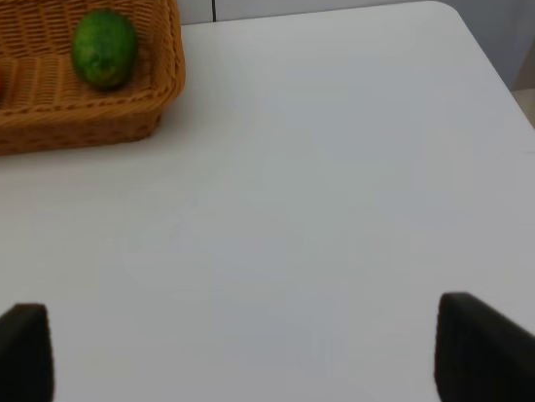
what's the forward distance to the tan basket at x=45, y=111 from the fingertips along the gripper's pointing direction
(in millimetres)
About 333 millimeters.

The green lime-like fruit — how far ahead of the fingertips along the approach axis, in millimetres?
About 400 millimeters.

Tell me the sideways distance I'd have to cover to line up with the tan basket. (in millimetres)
138 millimeters left.

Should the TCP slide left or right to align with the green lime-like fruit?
Left.

